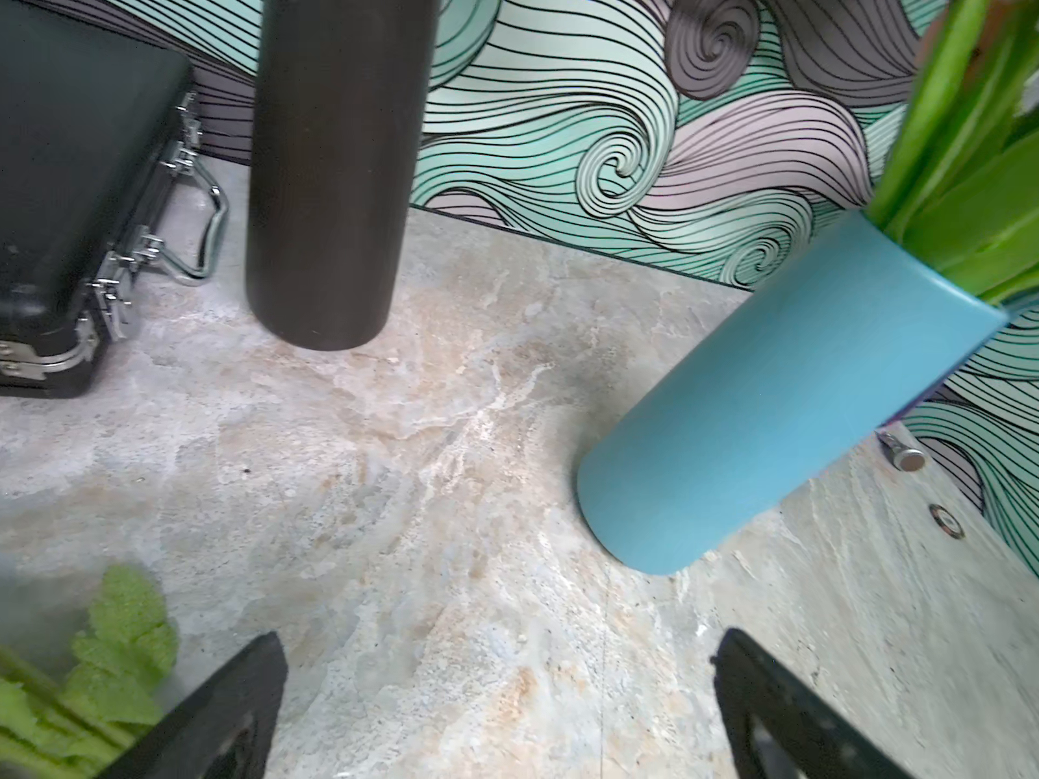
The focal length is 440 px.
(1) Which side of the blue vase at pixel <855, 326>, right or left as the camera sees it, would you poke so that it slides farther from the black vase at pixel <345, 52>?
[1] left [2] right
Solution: 1
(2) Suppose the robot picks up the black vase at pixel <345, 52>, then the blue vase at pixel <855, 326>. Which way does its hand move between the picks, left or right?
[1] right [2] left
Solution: 1
